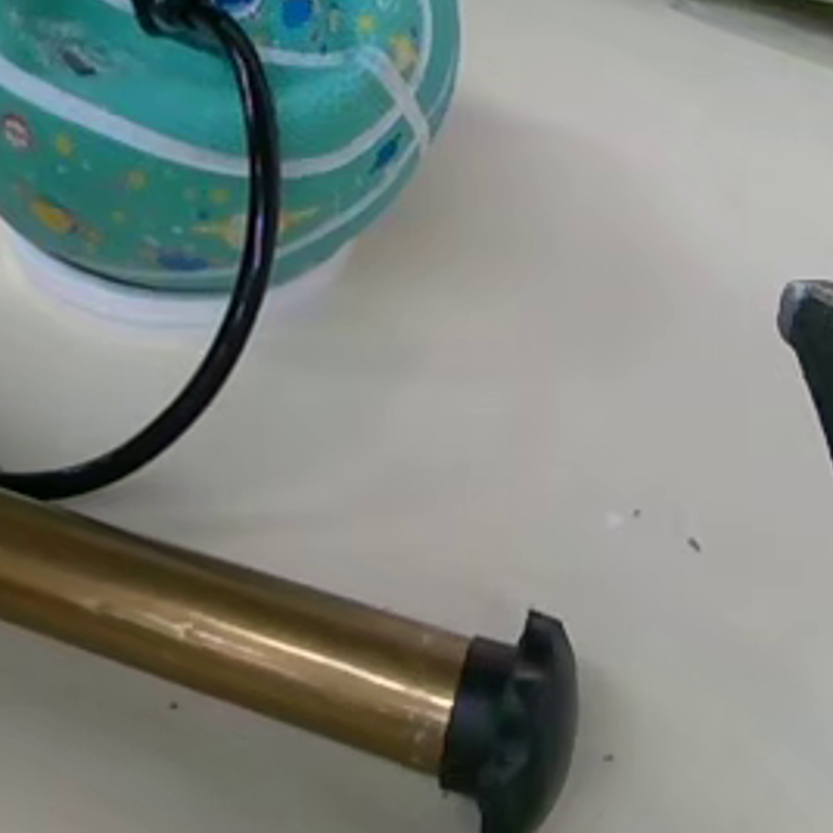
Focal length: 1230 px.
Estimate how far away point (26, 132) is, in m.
0.33
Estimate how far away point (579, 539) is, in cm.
31.3
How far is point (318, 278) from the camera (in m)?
0.40
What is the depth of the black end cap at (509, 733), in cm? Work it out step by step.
True span ~ 2.6 cm
Opposite edges: (449, 721), (574, 746)
Apparent span = sqrt((574 - 449)**2 + (746 - 721)**2) = 127 px
Distance from the camera = focal length * true span / apparent span = 1230 * 2.6 / 127 = 25.2 cm
